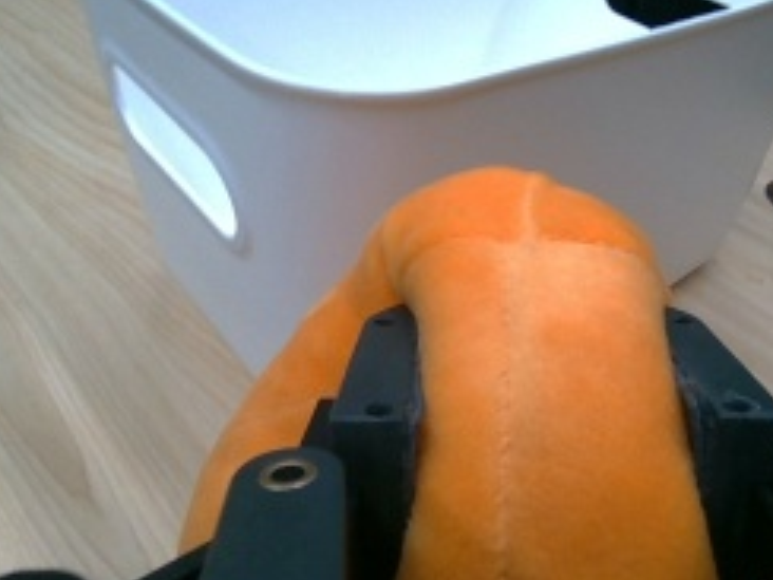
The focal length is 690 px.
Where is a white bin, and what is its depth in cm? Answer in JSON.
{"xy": [343, 61], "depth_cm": 33.0}
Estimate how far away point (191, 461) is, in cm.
24.2
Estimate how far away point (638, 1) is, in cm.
34.8
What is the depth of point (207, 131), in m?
0.174
